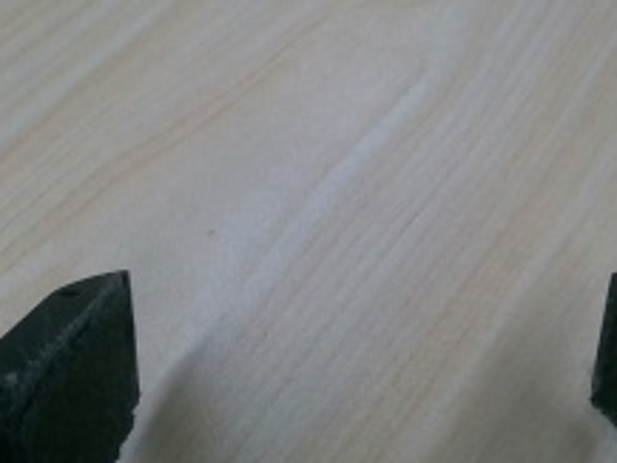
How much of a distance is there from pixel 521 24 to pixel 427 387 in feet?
0.29

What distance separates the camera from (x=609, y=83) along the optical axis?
0.451ft

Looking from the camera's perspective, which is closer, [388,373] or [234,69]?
[388,373]

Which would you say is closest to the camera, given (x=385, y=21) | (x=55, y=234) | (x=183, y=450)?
(x=183, y=450)

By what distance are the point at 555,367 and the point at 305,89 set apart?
7.8 centimetres

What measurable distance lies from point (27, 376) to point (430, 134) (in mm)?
95

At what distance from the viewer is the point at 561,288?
117mm

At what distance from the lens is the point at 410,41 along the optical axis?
0.14 metres

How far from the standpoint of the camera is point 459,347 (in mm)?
112

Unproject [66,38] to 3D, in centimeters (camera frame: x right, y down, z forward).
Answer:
(-5.7, -4.6, 15.0)

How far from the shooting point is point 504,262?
0.12m

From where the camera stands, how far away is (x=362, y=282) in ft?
0.39

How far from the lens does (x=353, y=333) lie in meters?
0.11

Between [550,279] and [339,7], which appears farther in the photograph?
[339,7]

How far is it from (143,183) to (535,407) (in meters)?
0.09

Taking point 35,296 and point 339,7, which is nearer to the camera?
point 35,296

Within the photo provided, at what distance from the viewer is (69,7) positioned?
15.5cm

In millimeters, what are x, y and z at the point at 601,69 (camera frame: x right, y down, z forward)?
(66, -36, 139)

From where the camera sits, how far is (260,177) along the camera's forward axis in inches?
5.13

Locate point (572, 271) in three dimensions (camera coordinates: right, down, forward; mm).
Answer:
(51, 8, 118)

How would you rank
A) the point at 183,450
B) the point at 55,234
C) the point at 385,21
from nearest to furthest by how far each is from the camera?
the point at 183,450
the point at 55,234
the point at 385,21
